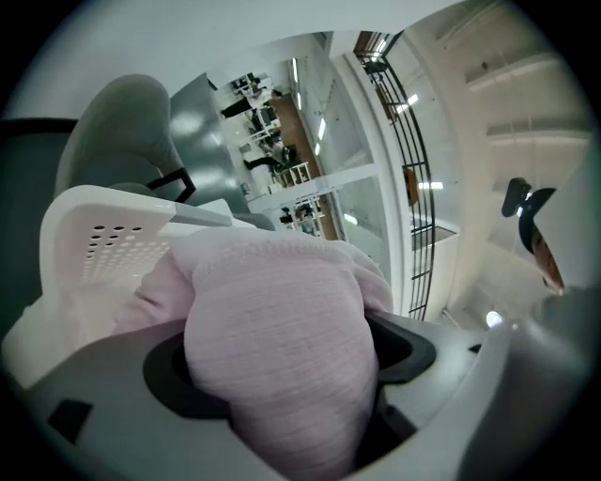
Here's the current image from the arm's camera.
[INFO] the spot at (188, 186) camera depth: 53cm
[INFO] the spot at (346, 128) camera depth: 290cm
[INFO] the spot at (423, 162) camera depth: 211cm
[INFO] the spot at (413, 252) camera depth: 290cm
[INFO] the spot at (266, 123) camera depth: 432cm
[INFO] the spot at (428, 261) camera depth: 292cm
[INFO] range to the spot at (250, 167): 366cm
